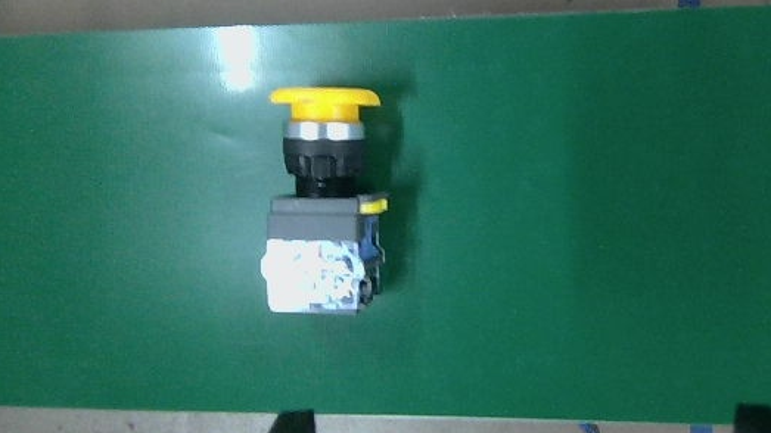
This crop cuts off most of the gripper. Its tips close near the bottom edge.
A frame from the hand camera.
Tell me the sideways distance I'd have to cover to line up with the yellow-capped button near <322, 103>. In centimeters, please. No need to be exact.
Left by 7 cm
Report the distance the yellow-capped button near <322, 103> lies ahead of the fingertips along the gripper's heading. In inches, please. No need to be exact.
4 in
